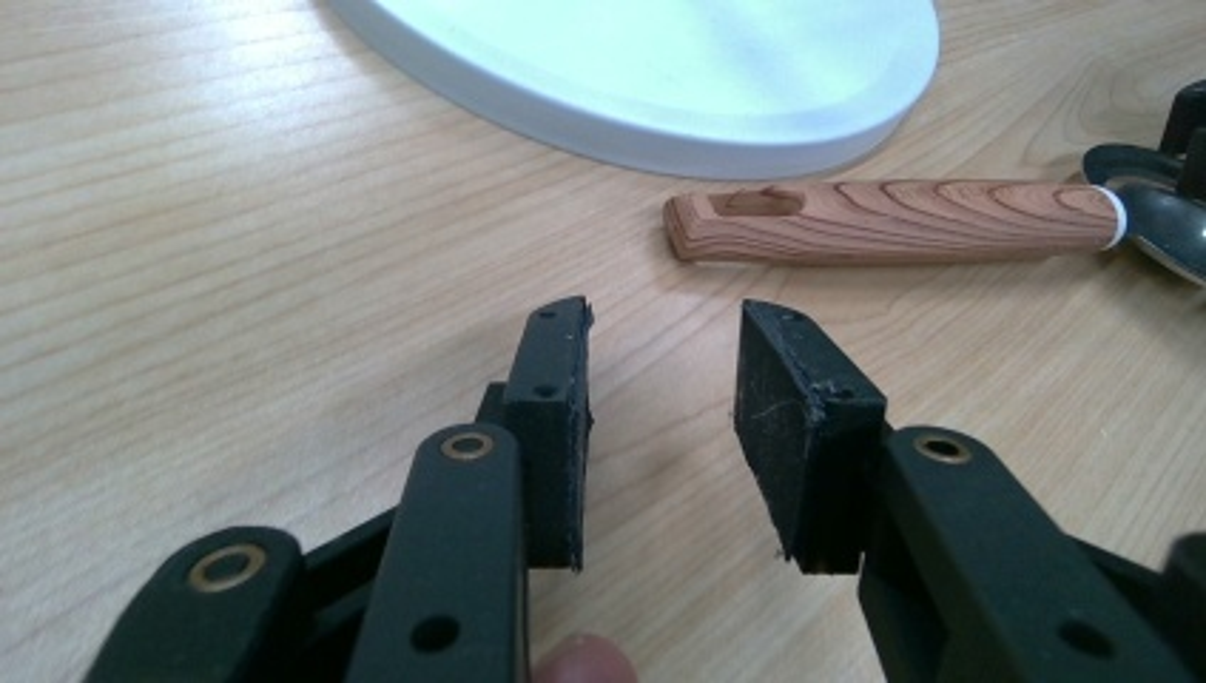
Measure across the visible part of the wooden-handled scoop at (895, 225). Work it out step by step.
True size ≈ 1.8 cm
Endpoints: (895, 184), (896, 264)
Size in the image = √((896 − 895)² + (264 − 184)²) = 80 px
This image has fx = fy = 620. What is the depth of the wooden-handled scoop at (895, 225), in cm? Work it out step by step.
Depth = focal length × true size / size in the image = 620 × 1.8 / 80 = 13.9 cm
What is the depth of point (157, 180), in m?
0.116
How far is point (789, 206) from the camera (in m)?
0.135
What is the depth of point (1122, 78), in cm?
24.7
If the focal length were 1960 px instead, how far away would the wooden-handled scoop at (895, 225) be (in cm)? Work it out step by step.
Depth = focal length × true size / size in the image = 1960 × 1.8 / 80 = 44.1 cm
